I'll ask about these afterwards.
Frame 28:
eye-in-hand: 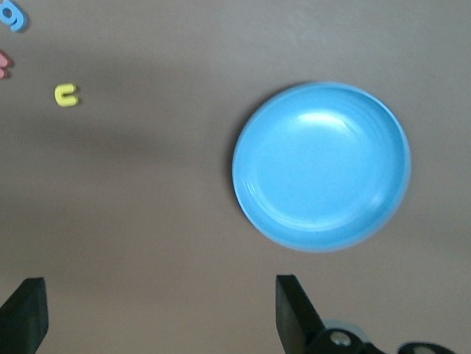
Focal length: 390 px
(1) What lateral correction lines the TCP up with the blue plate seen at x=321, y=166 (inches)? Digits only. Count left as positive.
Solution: -6.7
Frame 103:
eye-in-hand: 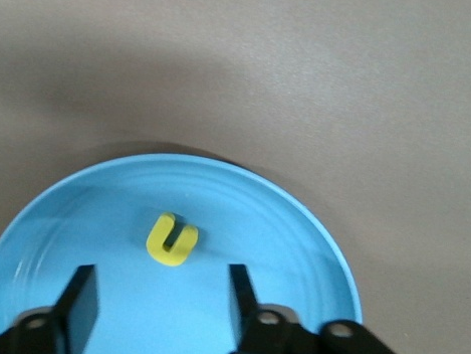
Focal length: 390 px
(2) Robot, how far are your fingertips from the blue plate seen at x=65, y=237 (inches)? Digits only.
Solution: 2.7
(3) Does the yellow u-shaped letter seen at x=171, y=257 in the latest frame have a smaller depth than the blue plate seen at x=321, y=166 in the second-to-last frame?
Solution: Yes.
